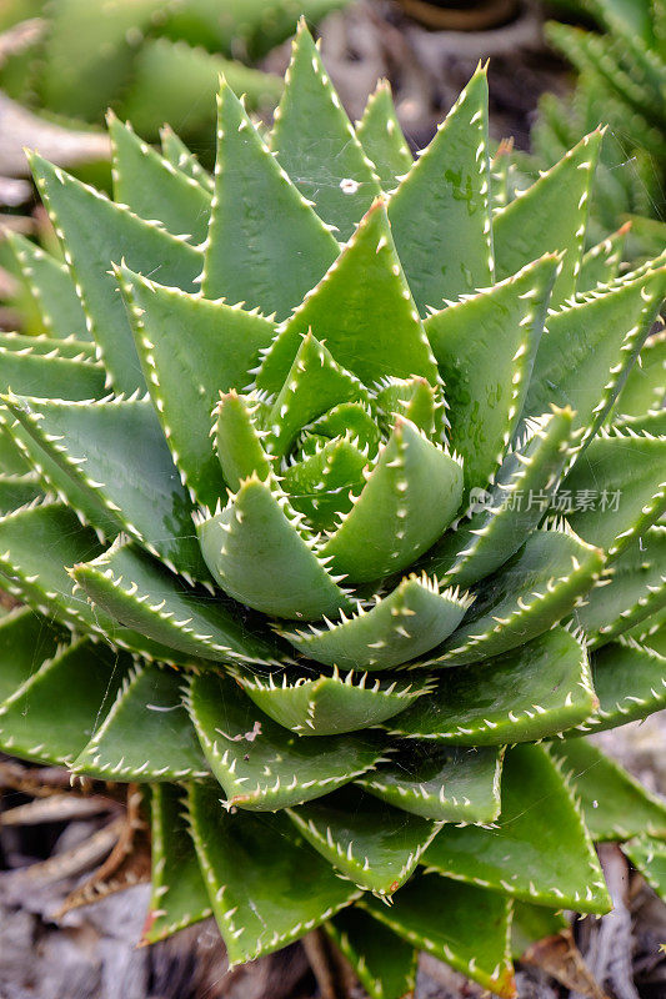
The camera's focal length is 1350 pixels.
Q: Does the green leaf at x=449, y=206 measure wider than 10 cm across?
A: no
Q: Give the depth of the green leaf at x=449, y=206 relative to the camera. In centimetres, please.
A: ~49.7 cm
